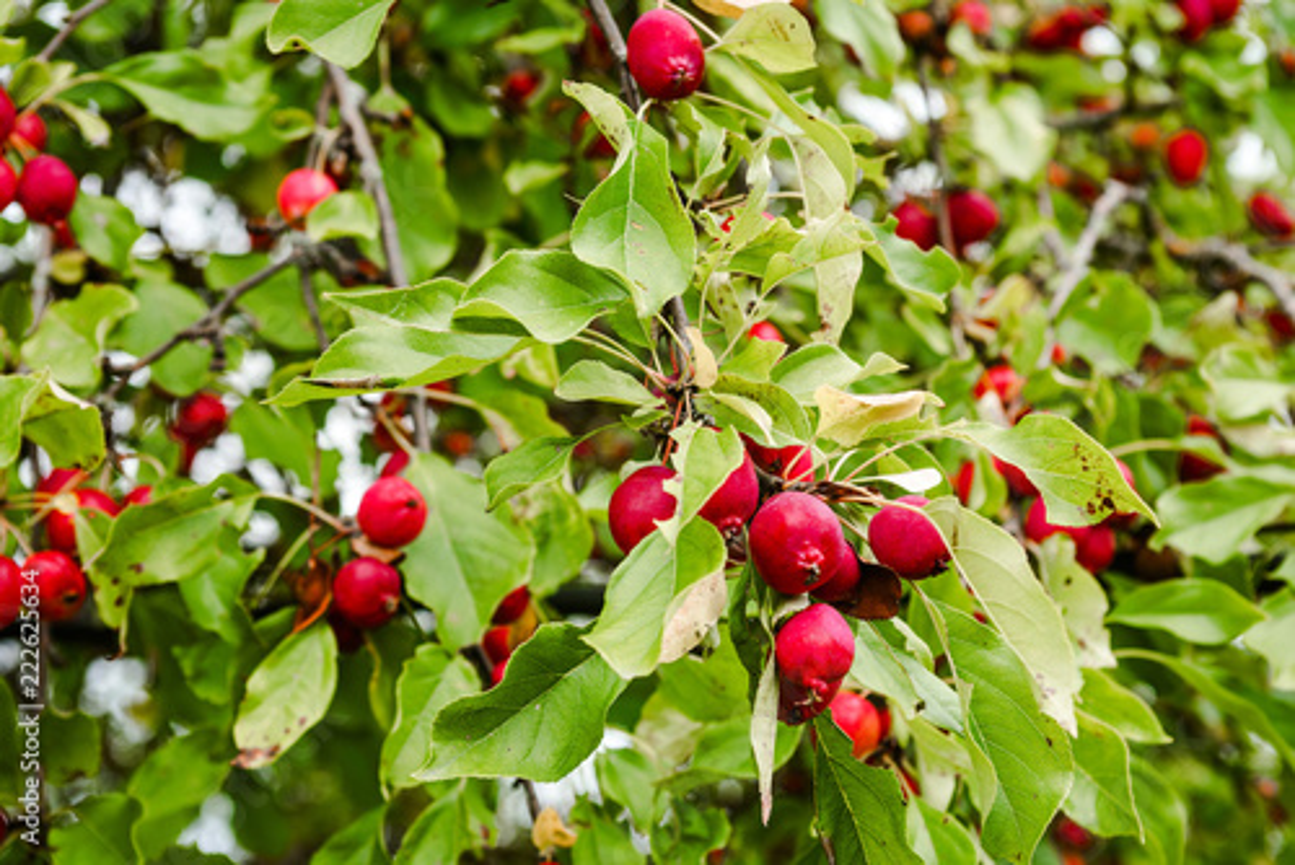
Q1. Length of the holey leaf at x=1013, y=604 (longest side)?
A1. It comes to about 6.5 centimeters.

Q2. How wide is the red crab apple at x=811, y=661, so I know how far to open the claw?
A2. That'd be about 1.7 centimeters.

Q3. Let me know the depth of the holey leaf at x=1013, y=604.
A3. Roughly 39.7 centimeters.

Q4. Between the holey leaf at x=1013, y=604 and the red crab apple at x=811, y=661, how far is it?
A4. Best guess: 6.3 centimeters.

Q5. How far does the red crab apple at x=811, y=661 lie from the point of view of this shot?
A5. 36.4 centimeters from the camera.

